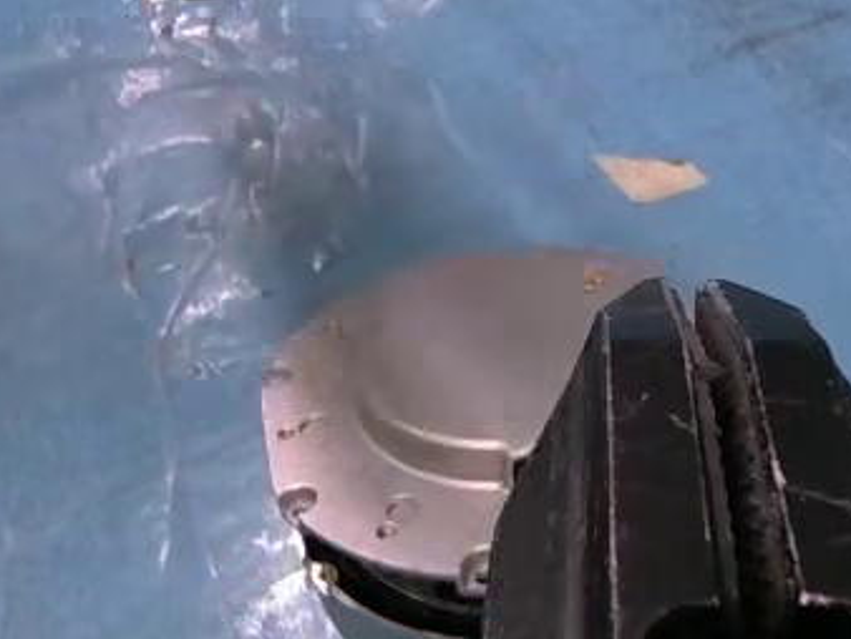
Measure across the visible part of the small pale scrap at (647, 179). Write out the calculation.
Physical span ≈ 3.1 cm
Edge pixels: (606, 177), (706, 184)
Apparent span = sqrt((706 - 606)^2 + (184 - 177)^2) = 100 px
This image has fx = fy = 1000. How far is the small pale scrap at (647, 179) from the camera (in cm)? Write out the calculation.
Distance from the camera = focal length * physical span / apparent span = 1000 * 3.1 / 100 = 31.0 cm
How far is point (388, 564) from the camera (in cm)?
16.2
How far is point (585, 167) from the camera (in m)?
0.316
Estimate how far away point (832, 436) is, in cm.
7.1
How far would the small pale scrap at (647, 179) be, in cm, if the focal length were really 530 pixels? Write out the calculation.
Distance from the camera = focal length * physical span / apparent span = 530 * 3.1 / 100 = 16.4 cm
